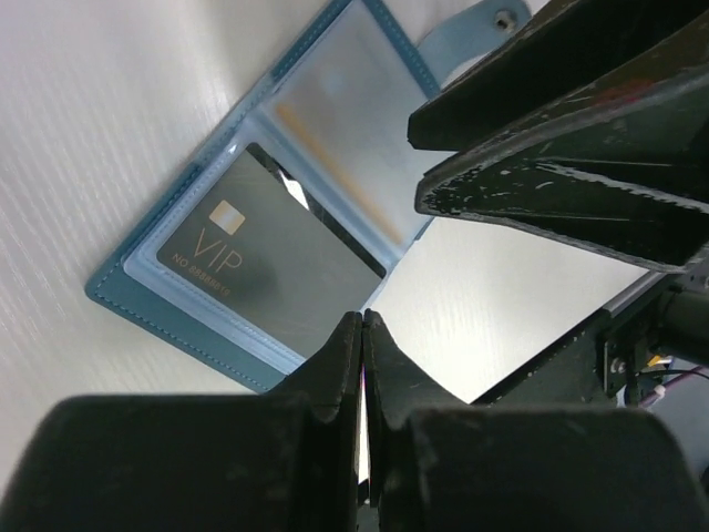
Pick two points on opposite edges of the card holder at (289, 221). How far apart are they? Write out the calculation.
Real size ≈ 15.8 cm
Opposite edges: (181, 348), (423, 61)
Size in pixels = √((423 − 181)² + (348 − 61)²) = 375 px
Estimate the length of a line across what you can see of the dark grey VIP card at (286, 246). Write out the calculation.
Real size ≈ 5.4 cm
Opposite edges: (232, 310), (320, 207)
Size in pixels = √((320 − 232)² + (310 − 207)²) = 135 px
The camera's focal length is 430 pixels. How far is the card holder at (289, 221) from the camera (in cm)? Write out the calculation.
Depth = focal length × real size ÷ size in pixels = 430 × 15.8 ÷ 375 = 18.1 cm
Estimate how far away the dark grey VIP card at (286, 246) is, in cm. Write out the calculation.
Depth = focal length × real size ÷ size in pixels = 430 × 5.4 ÷ 135 = 17.2 cm
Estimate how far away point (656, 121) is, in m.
0.096
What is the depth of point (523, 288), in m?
0.282
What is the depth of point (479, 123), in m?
0.145
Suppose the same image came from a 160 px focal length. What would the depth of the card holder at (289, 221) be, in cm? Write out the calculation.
Depth = focal length × real size ÷ size in pixels = 160 × 15.8 ÷ 375 = 6.7 cm
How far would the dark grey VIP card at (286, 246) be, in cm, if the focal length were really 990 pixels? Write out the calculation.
Depth = focal length × real size ÷ size in pixels = 990 × 5.4 ÷ 135 = 39.6 cm
